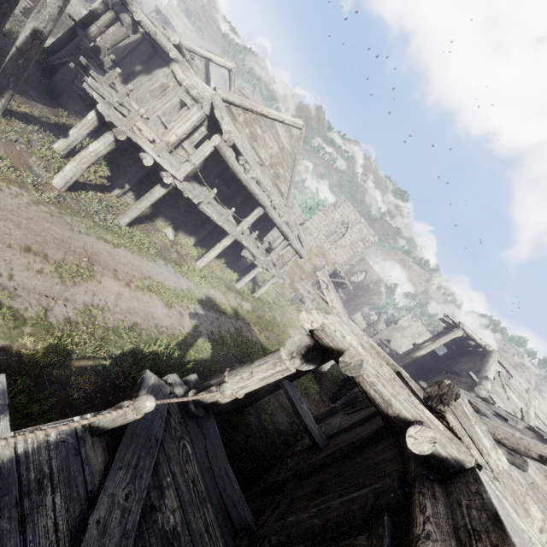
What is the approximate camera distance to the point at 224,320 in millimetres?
12977

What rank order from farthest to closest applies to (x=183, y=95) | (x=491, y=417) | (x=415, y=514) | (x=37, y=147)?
(x=183, y=95) > (x=37, y=147) > (x=491, y=417) > (x=415, y=514)

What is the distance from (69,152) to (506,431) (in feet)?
54.3

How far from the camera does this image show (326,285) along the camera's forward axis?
17.1 feet

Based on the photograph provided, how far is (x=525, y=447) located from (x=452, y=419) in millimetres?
5362

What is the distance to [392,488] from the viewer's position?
3.28 m

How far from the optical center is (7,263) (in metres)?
5.46

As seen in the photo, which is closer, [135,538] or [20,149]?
[135,538]

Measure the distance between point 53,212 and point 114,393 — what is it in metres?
5.29

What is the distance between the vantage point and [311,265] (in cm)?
2944

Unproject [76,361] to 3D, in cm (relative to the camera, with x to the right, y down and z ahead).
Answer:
(-406, 182, 563)

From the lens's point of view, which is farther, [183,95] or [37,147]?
[183,95]

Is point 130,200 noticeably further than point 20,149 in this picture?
Yes

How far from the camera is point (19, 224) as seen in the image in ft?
20.5

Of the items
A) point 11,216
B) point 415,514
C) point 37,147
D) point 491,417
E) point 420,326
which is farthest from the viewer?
point 420,326

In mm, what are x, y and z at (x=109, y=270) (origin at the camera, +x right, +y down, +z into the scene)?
(-4787, -87, 8000)

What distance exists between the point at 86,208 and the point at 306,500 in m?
10.1

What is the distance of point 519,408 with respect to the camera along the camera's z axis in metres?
13.6

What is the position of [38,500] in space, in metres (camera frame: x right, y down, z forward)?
(-2.00, 1.93, 2.33)

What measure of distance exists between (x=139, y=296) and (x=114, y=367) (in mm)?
2664

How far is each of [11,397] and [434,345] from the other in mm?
21197

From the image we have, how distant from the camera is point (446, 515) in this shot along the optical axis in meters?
2.48

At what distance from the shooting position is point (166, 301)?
31.3 feet
